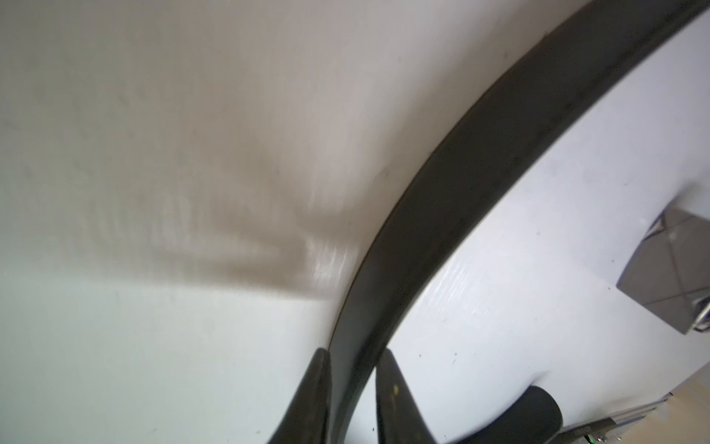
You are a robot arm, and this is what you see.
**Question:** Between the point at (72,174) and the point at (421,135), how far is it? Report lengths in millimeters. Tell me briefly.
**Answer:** I get 100 millimetres.

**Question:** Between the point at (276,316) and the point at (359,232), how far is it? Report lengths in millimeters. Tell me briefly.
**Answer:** I get 51 millimetres.

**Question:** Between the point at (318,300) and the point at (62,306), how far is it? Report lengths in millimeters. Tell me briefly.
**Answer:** I get 85 millimetres.

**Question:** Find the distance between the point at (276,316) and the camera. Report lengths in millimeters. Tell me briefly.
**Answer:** 109 millimetres.

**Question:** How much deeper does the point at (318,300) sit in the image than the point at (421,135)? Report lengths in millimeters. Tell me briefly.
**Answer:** 26 millimetres behind.

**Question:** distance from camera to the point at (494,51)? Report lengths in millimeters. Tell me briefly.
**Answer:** The point at (494,51) sits about 77 millimetres away.

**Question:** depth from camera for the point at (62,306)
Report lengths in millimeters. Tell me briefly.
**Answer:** 80 millimetres from the camera.

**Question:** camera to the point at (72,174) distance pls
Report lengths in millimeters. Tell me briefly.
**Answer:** 64 millimetres or so.

